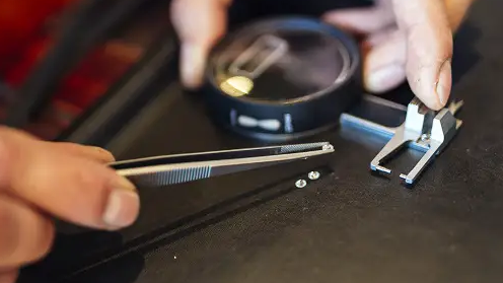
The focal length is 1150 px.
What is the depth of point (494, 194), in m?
0.343
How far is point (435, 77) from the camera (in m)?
0.367
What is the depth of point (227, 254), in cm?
34.1
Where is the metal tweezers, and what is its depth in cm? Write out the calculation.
Position in the image: (213, 162)
Endpoints: (118, 172), (333, 148)
Apparent size = sqrt((333 - 118)**2 + (172 - 148)**2) = 216 px
Actual size ~ 6.8 cm
Depth = focal length * actual size / apparent size = 1150 * 6.8 / 216 = 36.2 cm
